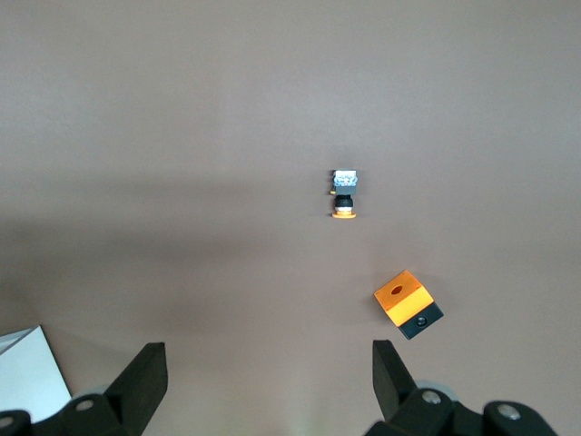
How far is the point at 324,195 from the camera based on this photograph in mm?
577

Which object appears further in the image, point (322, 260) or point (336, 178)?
point (322, 260)

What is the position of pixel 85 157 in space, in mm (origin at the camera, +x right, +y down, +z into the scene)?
(-328, -98, 552)

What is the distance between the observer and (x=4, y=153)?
546 millimetres

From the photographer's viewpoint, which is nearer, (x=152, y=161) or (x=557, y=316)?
(x=152, y=161)

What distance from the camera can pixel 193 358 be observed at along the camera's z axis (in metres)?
0.631

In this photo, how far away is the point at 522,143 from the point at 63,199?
753mm

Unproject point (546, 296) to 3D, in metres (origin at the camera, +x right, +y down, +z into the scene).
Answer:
(0.456, 0.139, 0.626)

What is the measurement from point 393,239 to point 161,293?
0.408 metres

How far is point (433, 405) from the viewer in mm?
101

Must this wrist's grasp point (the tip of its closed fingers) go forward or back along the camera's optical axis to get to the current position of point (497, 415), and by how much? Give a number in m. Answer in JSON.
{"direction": "back", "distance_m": 0.069}

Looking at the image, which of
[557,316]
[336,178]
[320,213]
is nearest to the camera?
[336,178]

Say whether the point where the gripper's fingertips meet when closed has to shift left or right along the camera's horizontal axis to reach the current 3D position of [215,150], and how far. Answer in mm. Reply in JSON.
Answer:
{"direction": "left", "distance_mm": 111}

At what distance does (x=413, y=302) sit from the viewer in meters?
0.539

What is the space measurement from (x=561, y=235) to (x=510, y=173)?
5.88 inches

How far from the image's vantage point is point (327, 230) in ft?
1.934

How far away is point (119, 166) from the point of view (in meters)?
0.557

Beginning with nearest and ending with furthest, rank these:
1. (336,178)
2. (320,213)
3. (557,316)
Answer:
(336,178) < (320,213) < (557,316)

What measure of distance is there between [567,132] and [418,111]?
252 mm

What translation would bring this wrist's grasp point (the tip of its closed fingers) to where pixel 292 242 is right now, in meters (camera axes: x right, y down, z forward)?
(0.011, -0.022, 0.428)

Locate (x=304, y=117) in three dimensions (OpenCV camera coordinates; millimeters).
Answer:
(19, -159, 550)

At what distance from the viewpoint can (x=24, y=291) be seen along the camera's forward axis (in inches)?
23.36

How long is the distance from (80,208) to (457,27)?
25.86 inches

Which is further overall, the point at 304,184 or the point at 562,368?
the point at 562,368

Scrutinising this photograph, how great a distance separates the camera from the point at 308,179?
571 mm

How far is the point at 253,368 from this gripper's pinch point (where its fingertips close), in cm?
52.4

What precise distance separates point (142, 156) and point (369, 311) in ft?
1.511
